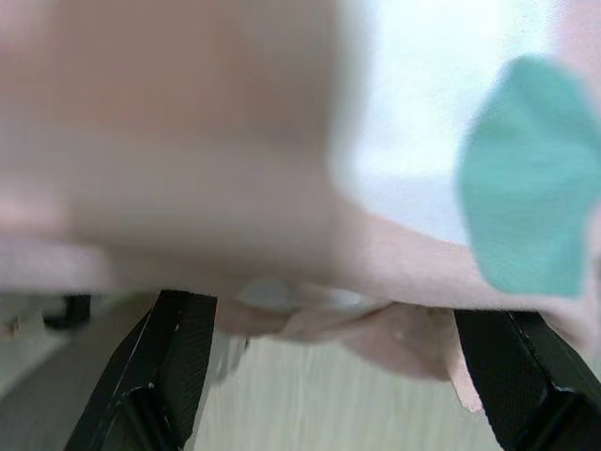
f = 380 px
Euclidean distance point x=522, y=66 to point x=143, y=256 (mm) = 82
depth gap point x=299, y=407 vs point x=515, y=31 (mm) = 539
distant one of point x=522, y=66, point x=271, y=389 = point x=271, y=389
depth reading for point x=109, y=416 (mm) = 61
